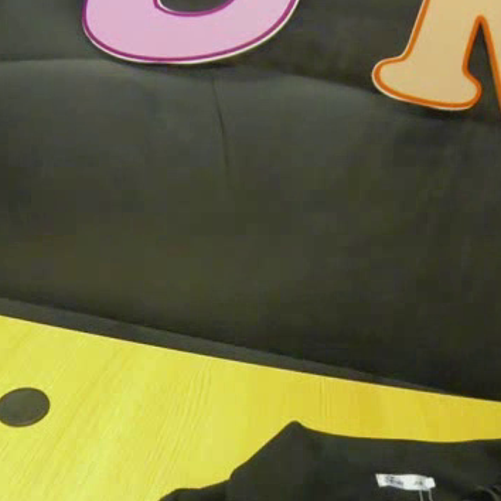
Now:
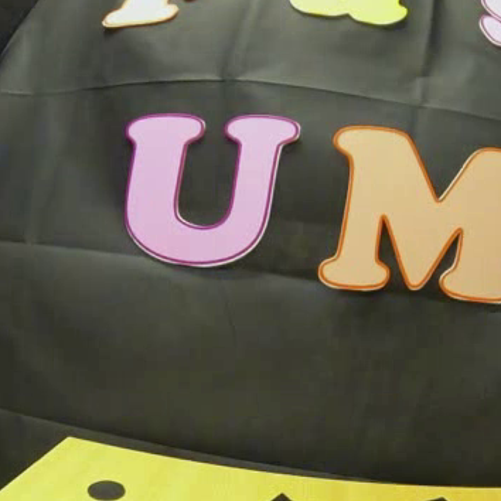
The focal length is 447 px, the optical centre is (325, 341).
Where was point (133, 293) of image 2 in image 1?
[84, 110]
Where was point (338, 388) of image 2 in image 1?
[382, 251]
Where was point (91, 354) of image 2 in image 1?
[25, 198]
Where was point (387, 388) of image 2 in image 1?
[452, 258]
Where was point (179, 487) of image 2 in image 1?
[131, 396]
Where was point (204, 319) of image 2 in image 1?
[186, 137]
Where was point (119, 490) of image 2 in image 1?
[42, 405]
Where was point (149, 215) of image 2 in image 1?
[116, 7]
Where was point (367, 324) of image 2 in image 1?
[435, 161]
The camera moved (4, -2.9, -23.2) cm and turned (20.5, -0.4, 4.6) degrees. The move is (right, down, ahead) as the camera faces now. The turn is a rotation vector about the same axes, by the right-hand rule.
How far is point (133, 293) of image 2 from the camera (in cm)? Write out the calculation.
In image 1: (84, 110)
Lens distortion: too large to triangulate
Depth by eye ≈ 66.2 cm
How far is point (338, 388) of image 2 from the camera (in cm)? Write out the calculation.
In image 1: (382, 251)
Lens distortion: too large to triangulate
Depth by eye ≈ 69.9 cm
